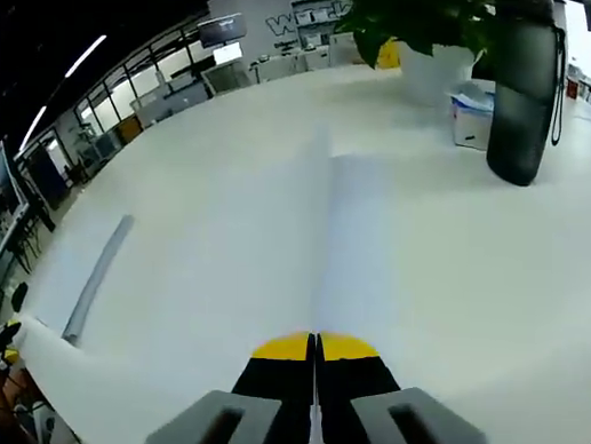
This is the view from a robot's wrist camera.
Estimate depth: the single sheet located at (322, 222). -> 8.4 in.
What's the distance to the point at (348, 120) from the camera position? -> 14.7 in.
The point at (160, 304) is how far from the camera? -> 7.5 in.
From the camera's point of view, is the point at (297, 57) or the point at (306, 208) farther away? -> The point at (297, 57).
